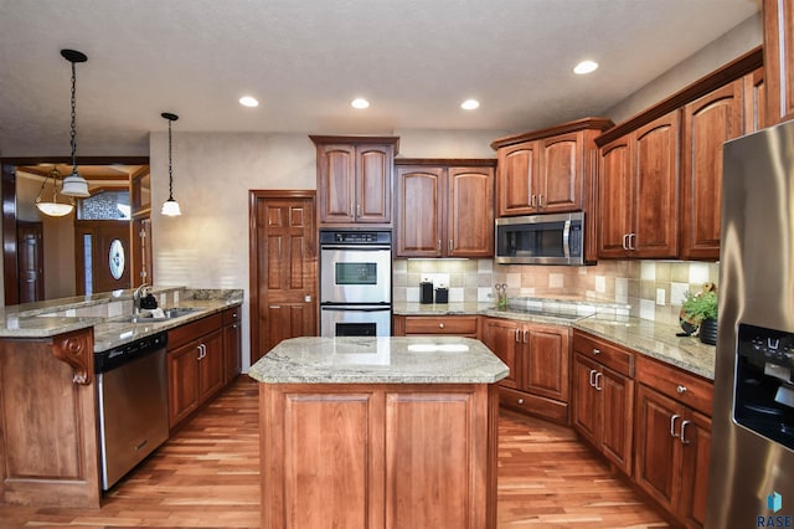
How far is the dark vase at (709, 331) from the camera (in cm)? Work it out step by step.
Opposite edges: (708, 317), (708, 344)
Actual span ~ 15.2 cm
Span in the image = 344 - 317 = 27 px
Focal length ~ 360 px
Depth = focal length * actual span / span in the image = 360 * 15.2 / 27 = 202.7 cm
